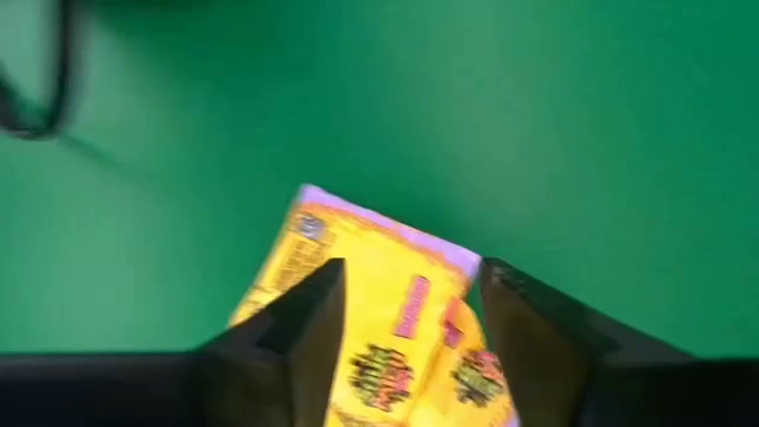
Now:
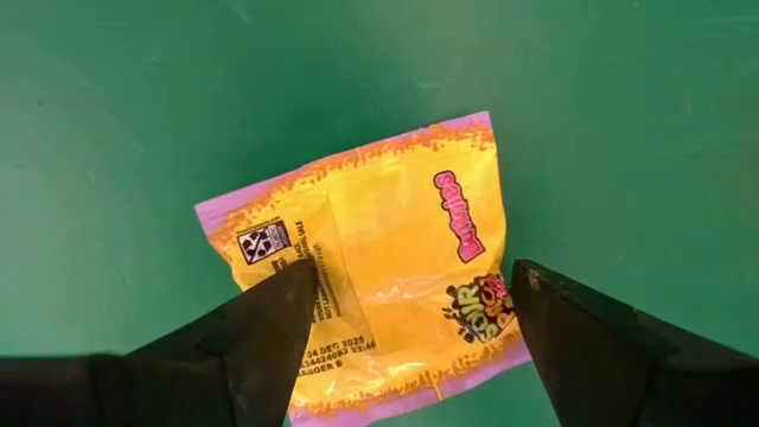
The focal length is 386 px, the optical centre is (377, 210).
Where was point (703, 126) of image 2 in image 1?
[740, 272]
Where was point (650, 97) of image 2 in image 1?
[692, 249]
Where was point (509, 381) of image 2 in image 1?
out of view
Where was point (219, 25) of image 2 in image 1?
[400, 191]
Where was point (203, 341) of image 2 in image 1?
on the gripper
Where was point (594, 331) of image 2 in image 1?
on the gripper
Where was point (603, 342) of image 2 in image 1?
on the gripper
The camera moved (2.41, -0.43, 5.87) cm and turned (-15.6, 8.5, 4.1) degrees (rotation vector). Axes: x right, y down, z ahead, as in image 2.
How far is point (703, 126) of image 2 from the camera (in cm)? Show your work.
In image 1: (740, 272)
Lens distortion: small
With the camera's turn undone = (740, 272) rotated by (15.6, -8.5, -4.1) degrees = (645, 144)
Disparity in x = 645 - 703 = -58 px
Pixels from centre = 645 - 377 = 268 px
Depth = (focal length * move right - pixels from centre * move ahead) / disparity = (386 * 2.41 - 268 * 5.87) / (-58) = (930.26 - 1573.16) / (-58) = -642.9 / (-58) = 11.1 cm
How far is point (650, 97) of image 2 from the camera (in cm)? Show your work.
In image 1: (692, 249)
Lens distortion: small
With the camera's turn undone = (692, 249) rotated by (15.6, -8.5, -4.1) degrees = (609, 125)
Disparity in x = 609 - 650 = -41 px
Pixels from centre = 609 - 377 = 232 px
Depth = (focal length * move right - pixels from centre * move ahead) / disparity = (386 * 2.41 - 232 * 5.87) / (-41) = (930.26 - 1361.84) / (-41) = -431.58 / (-41) = 10.5 cm
